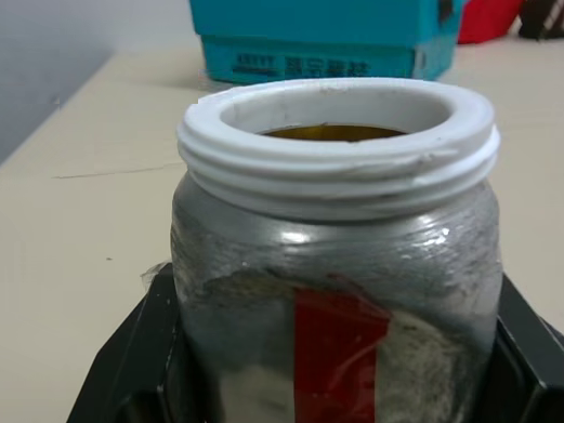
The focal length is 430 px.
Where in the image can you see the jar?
(339, 291)

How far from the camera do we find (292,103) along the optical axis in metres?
0.076

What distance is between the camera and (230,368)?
60 millimetres

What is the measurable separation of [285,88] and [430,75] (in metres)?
0.398

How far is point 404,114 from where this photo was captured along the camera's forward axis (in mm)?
72

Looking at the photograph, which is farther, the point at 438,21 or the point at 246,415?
the point at 438,21

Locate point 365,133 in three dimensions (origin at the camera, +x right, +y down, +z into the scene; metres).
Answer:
(0.015, -0.014, 0.077)

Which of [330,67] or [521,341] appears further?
[330,67]

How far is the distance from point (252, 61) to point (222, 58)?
44mm

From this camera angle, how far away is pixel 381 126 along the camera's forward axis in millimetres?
75

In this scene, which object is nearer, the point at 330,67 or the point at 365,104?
the point at 365,104

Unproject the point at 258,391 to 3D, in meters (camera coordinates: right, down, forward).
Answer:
(-0.003, 0.026, 0.060)

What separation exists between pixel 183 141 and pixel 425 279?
0.037m

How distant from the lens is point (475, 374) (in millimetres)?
62

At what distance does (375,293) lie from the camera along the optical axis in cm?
5.4

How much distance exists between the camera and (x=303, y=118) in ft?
0.254

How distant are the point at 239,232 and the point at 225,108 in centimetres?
2.4

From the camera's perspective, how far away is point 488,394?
6.4 cm
